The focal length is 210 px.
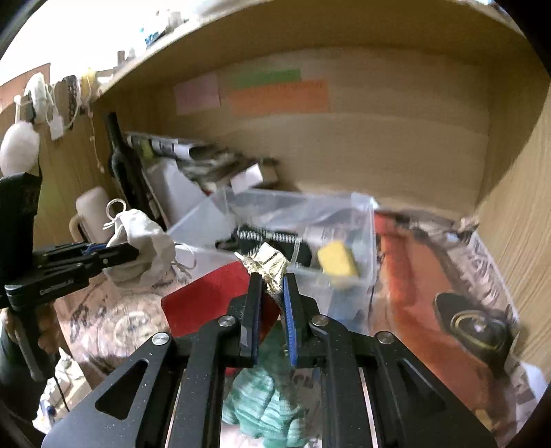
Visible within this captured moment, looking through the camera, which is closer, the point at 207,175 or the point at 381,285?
the point at 381,285

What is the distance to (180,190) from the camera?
389mm

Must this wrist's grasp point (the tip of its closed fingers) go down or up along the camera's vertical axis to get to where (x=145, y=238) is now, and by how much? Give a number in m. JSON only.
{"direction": "up", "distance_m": 0.028}

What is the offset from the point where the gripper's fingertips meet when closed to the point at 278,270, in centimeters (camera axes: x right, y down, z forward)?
(0.4, -0.9, 0.6)

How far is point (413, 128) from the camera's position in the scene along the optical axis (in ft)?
0.898

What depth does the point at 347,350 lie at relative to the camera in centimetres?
6.1

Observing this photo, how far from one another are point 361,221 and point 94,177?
0.568 meters

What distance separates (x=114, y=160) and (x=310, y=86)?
0.393 meters

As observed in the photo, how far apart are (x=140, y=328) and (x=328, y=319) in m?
0.252

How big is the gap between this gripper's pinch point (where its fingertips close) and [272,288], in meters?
0.003

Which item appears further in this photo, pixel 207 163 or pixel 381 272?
pixel 207 163

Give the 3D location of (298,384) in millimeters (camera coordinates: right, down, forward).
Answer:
(26, 144, 158)

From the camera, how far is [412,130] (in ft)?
0.908

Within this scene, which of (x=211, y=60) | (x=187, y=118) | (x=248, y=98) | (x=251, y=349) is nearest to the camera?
(x=251, y=349)

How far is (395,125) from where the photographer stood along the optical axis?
288mm

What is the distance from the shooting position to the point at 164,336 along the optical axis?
65 millimetres

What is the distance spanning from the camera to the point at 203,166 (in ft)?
1.257

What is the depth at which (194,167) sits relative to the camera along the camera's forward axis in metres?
0.384

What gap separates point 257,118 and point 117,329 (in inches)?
17.51

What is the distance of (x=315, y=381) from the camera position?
15.8 cm

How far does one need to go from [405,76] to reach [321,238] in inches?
12.65

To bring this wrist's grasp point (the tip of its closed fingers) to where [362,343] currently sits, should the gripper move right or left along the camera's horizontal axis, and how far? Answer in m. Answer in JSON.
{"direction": "right", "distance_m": 0.035}

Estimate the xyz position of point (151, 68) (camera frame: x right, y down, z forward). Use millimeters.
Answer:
(-194, -260, 231)

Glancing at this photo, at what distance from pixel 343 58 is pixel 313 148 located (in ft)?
0.610

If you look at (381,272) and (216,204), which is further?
(216,204)

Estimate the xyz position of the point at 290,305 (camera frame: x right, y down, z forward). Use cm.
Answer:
(0.9, 3.4, 9.1)

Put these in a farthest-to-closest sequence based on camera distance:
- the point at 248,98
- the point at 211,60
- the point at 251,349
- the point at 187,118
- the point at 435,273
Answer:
the point at 187,118 → the point at 248,98 → the point at 211,60 → the point at 435,273 → the point at 251,349
